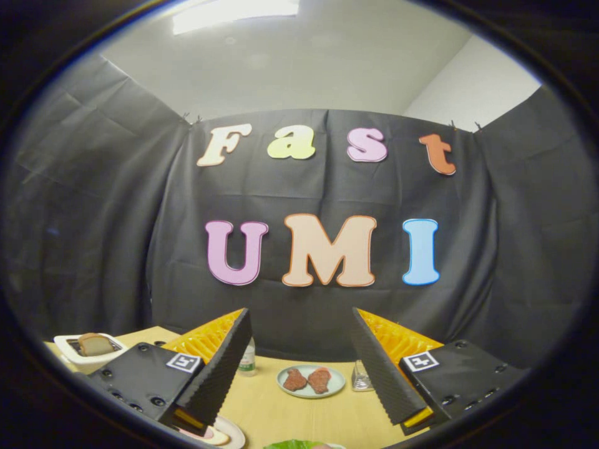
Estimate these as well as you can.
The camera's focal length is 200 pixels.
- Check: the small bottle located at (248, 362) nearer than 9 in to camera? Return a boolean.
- False
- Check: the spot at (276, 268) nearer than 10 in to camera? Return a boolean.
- False
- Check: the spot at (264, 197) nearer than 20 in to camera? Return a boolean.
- False
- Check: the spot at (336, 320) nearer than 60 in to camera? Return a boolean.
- True
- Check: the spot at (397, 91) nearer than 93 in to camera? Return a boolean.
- True
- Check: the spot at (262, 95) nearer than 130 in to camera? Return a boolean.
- True
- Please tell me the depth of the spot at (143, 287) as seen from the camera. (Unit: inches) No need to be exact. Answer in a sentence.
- From the look of it, the spot at (143, 287) is 29 in from the camera.
